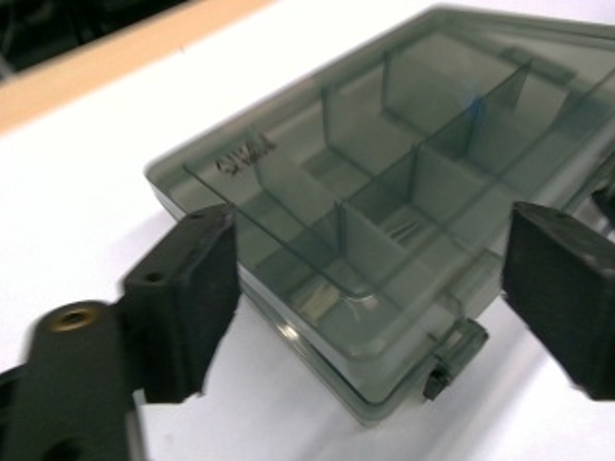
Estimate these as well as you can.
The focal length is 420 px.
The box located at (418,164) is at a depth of 188 millimeters.
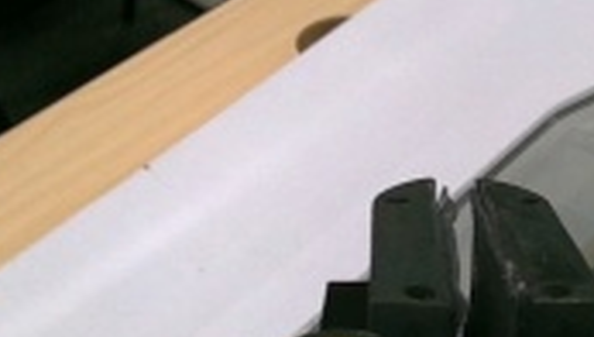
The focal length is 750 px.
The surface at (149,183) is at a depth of 342 millimeters.
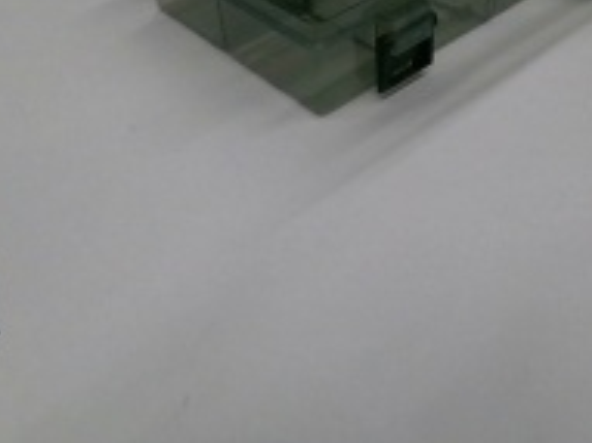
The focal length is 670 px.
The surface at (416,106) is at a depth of 257 millimeters.
